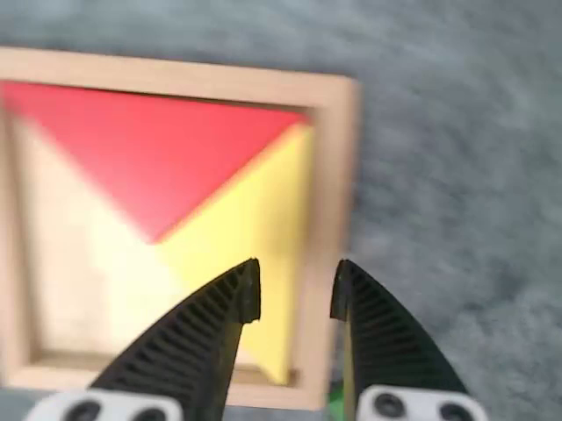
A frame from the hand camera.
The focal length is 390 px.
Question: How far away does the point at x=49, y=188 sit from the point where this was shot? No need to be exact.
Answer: around 14 cm

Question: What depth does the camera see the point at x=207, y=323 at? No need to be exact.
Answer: around 10 cm

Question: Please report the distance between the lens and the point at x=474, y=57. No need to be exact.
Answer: around 13 cm

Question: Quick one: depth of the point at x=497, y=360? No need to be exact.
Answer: around 16 cm

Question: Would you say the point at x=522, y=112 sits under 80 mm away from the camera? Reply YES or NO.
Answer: NO

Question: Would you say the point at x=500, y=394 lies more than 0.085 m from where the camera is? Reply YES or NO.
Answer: YES

